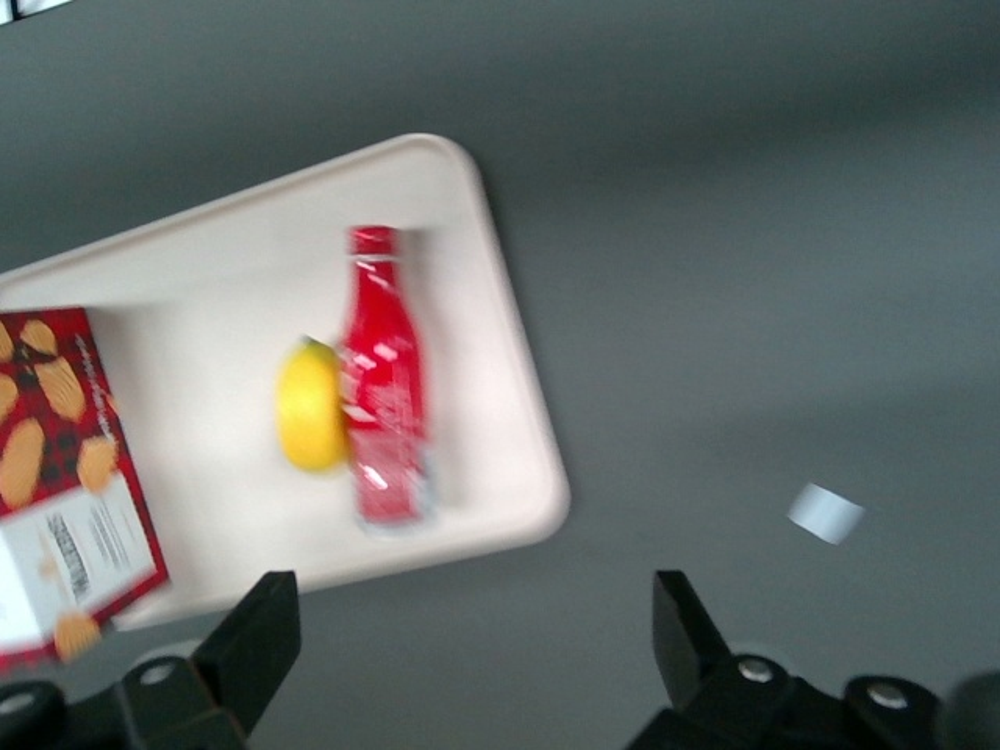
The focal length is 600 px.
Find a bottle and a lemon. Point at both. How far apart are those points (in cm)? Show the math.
Bottle: at (382, 400), depth ≈ 35.9 cm
Lemon: at (311, 405), depth ≈ 36.2 cm
Difference across the image ≈ 4.3 cm
Depth difference = 36.2 - 35.9 = 0.3 cm
Distance = √(difference across the image² + depth difference²) = √(4.3² + 0.3²) = 4.3 cm
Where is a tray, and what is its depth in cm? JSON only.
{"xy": [525, 391], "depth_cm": 39.5}
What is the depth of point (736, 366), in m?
0.38
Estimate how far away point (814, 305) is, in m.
0.37
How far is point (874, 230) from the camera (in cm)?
36.4
